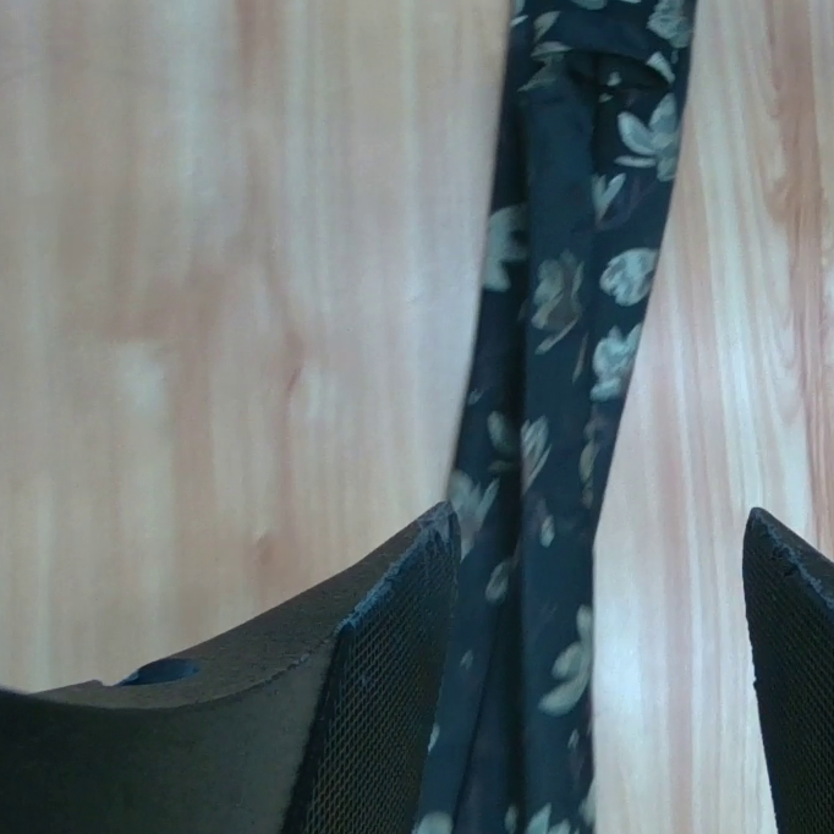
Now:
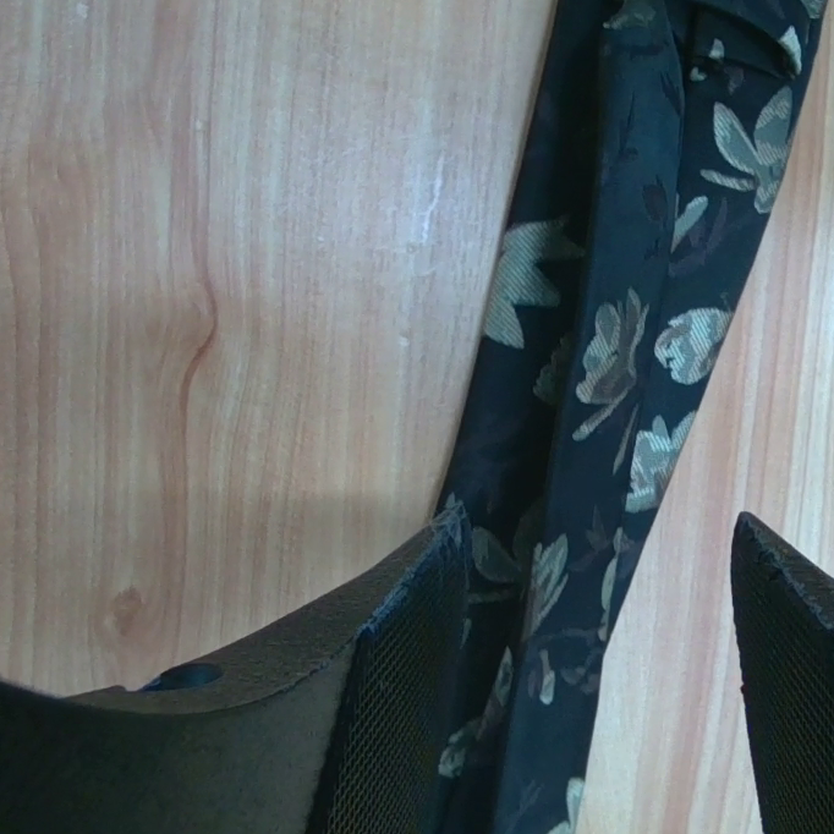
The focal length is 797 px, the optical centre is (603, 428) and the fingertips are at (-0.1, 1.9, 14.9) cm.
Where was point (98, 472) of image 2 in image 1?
[239, 462]
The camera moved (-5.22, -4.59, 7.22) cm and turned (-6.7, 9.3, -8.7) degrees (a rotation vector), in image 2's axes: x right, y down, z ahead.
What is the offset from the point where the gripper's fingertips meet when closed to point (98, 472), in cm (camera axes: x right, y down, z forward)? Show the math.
Match in image 1: (239, 462)
Lens distortion: small
Without the rotation = (239, 462) rotated by (6.7, -9.3, 8.7) degrees = (72, 296)
Shift in y = 296 - 472 = -176 px
Pixels from centre = 296 - 428 = -132 px
Depth = (focal length * move down - pixels from centre * move ahead) / shift = (797 * (-4.59) - (-132) * 7.22) / (-176) = (-3658.23 - (-953.04)) / (-176) = -2705.19 / (-176) = 15.4 cm
Right of the camera: about -9.9 cm
Down from the camera: about 0.9 cm
Offset = (right, down, depth) - fingertips = (-9.9, 0.9, 15.4) - (-0.1, 1.9, 14.9) = (-9.8, -1.0, 0.5) cm
Between the fingers? no
